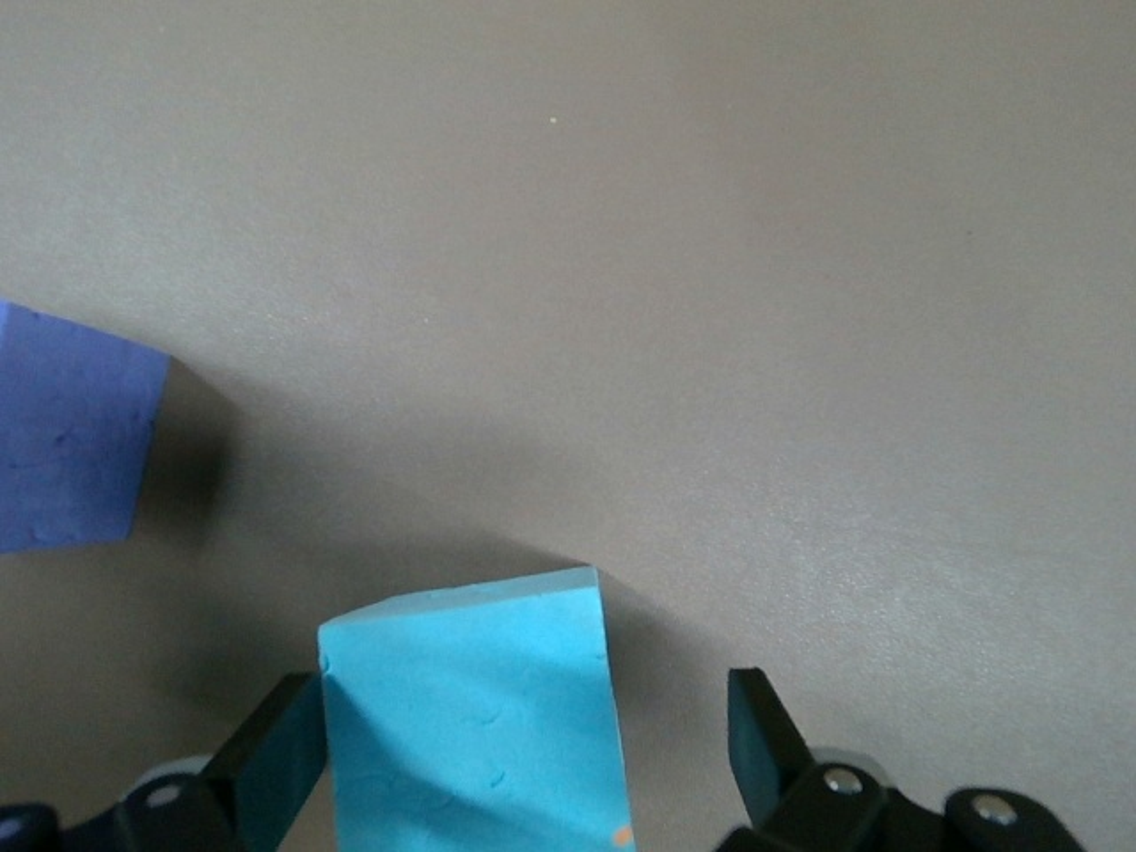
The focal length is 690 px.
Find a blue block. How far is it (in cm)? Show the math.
Location: (471, 702)
Endpoints: (328, 741), (614, 707)
Apparent size = sqrt((614 - 328)^2 + (741 - 707)^2) = 288 px
Actual size: about 6.0 cm
Distance = focal length * actual size / apparent size = 690 * 6.0 / 288 = 14.4 cm
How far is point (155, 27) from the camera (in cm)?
22.8
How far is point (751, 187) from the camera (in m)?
0.22
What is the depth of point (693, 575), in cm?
20.4
